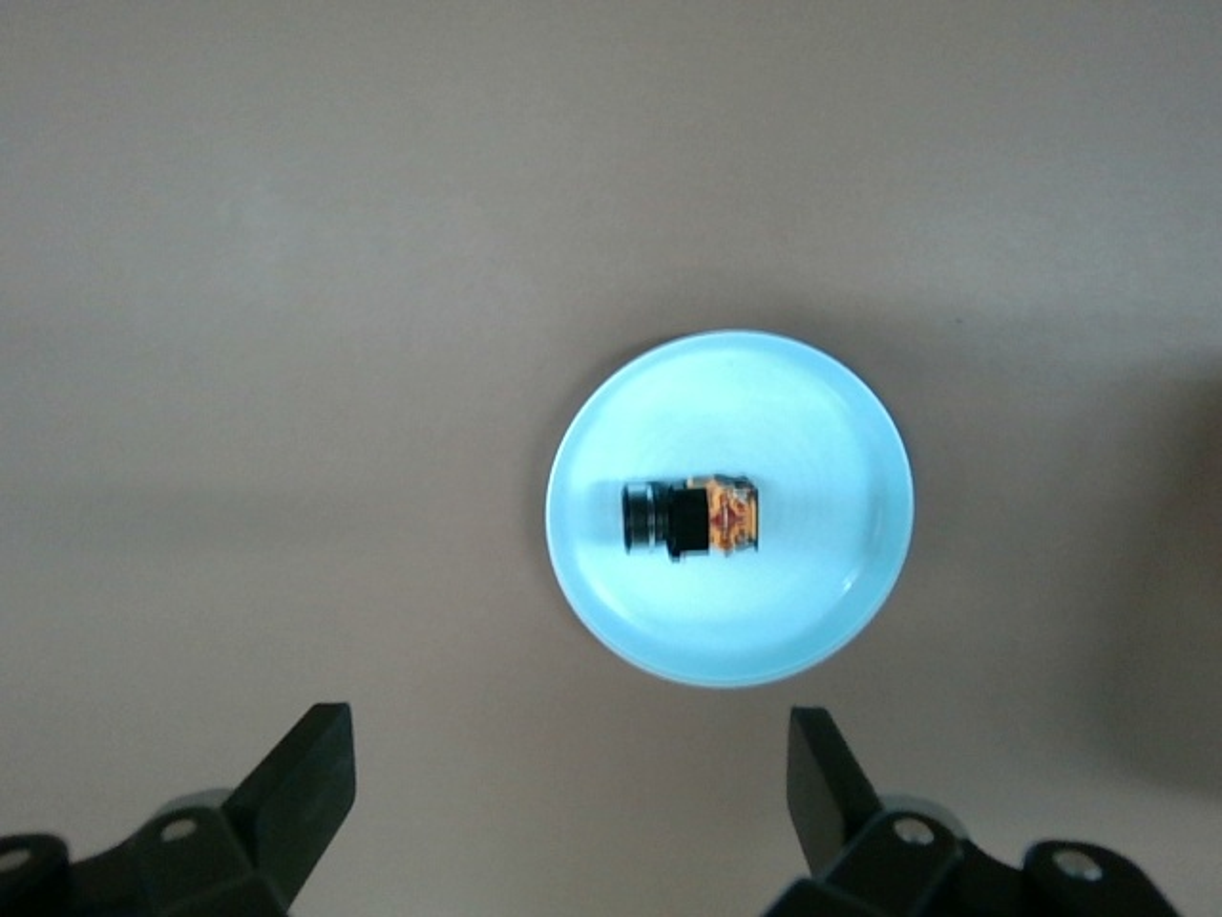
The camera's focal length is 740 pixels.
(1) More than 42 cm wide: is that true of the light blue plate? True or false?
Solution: false
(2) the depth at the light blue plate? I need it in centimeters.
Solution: 37.4 cm
